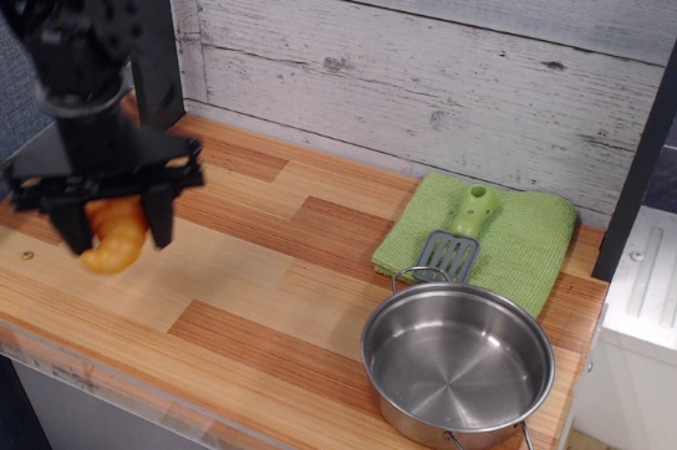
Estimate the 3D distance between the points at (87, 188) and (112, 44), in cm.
9.4
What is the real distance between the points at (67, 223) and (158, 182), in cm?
5.4
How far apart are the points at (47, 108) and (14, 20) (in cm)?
4.0
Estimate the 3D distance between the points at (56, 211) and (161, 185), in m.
0.056
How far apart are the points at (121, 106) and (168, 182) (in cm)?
4.6
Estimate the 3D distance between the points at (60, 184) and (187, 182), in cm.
6.6
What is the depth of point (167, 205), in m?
0.406
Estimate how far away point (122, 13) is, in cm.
33.4
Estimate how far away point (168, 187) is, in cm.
39.6
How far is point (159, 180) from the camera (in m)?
0.397
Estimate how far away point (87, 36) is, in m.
0.323
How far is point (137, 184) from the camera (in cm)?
40.3
